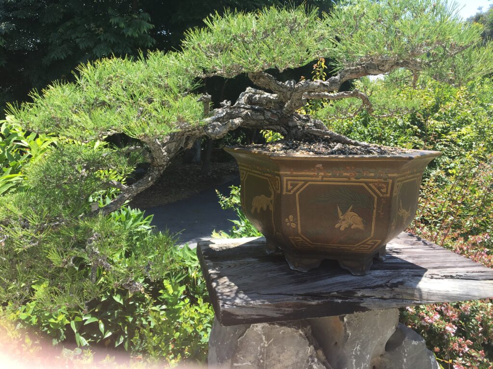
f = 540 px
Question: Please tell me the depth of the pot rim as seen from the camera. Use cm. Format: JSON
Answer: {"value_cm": 106.2}

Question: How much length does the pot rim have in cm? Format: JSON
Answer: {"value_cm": 43.1}

